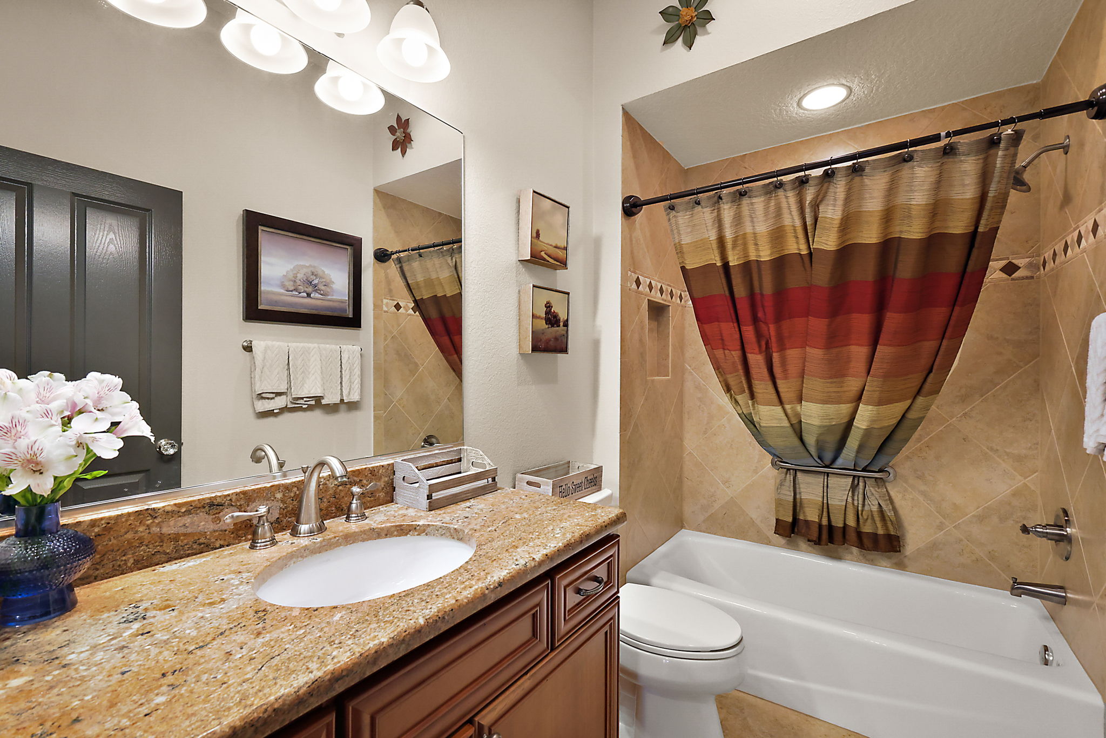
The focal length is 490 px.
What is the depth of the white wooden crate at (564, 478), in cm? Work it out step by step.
Endpoints: (515, 474), (602, 487)
Actual size ≈ 30.9 cm
Apparent size = √((602 − 515)² + (487 − 474)²) = 88 px
Distance = focal length × actual size ÷ apparent size = 490 × 30.9 ÷ 88 = 172.1 cm
